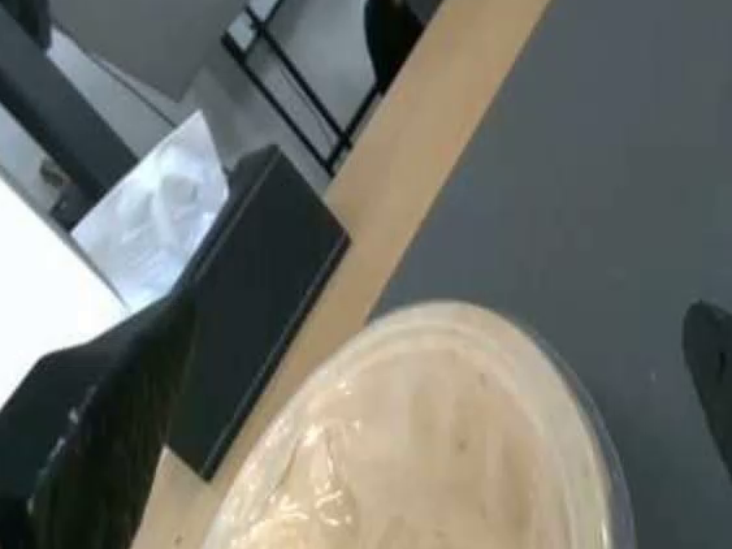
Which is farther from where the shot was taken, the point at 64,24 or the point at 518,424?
the point at 64,24

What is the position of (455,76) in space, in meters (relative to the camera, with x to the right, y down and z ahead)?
(0.080, -0.131, 0.560)

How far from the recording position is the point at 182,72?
1.964 meters

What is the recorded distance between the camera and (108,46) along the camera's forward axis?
193.0cm

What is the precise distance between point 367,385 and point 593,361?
9.3cm

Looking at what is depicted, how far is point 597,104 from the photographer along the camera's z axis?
0.356m

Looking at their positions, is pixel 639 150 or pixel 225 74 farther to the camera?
pixel 225 74

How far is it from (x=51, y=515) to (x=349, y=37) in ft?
9.522

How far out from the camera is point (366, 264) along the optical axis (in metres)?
0.490

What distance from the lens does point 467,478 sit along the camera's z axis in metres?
0.205

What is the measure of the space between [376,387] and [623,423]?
0.092 m

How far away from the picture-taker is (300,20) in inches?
109.27

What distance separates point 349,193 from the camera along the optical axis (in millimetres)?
618

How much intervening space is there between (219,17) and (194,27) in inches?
3.66

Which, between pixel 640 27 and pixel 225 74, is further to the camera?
pixel 225 74

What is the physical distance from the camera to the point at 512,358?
6.92 inches

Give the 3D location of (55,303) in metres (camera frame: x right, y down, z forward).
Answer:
(-0.305, 0.022, 0.627)

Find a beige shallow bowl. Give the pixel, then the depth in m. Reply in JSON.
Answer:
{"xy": [416, 541], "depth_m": 0.219}
